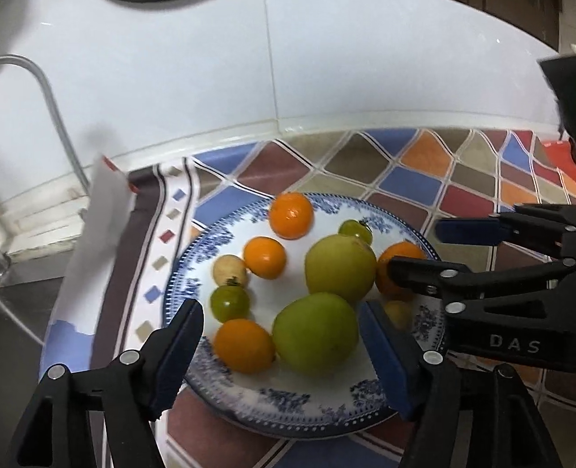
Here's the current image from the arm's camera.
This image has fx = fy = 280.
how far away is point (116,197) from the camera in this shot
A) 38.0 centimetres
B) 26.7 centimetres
B
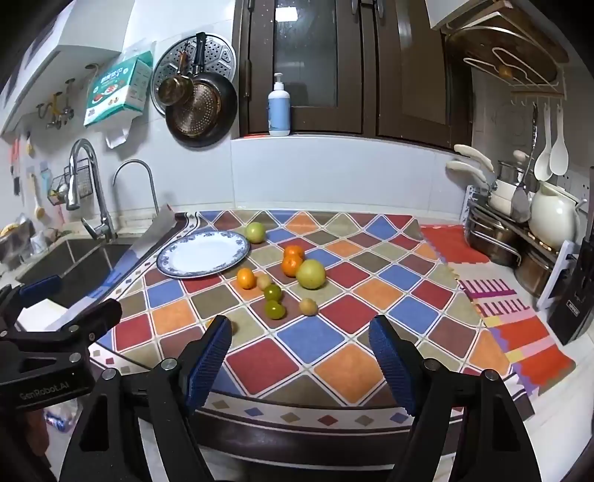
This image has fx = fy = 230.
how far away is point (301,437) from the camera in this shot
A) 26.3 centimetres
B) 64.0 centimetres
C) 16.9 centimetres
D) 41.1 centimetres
C
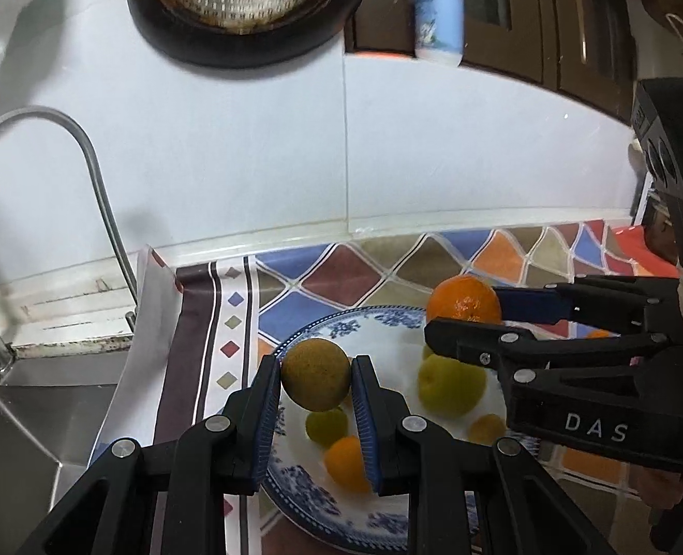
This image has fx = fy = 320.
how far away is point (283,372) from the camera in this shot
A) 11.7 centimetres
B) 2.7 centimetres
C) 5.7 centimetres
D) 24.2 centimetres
A
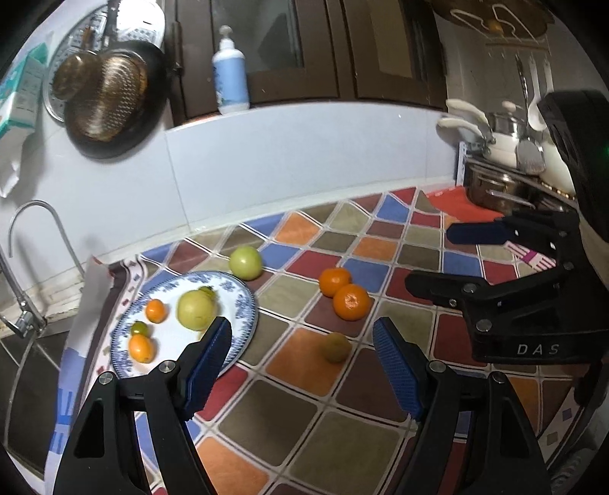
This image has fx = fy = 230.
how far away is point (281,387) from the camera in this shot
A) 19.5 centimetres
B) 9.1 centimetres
A
